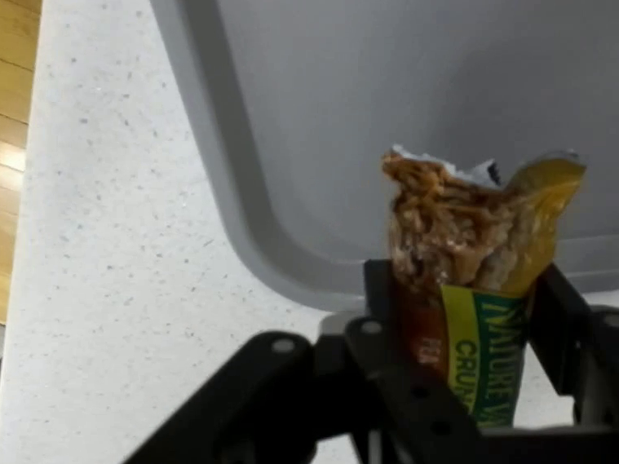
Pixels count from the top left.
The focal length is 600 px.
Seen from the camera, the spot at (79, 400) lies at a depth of thirty-seven centimetres.
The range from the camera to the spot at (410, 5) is twenty-two centimetres.
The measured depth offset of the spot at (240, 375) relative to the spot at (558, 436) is two centimetres.
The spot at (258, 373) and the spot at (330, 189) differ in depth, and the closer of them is the spot at (258, 373).
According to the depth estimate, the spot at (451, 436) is eight centimetres from the camera.
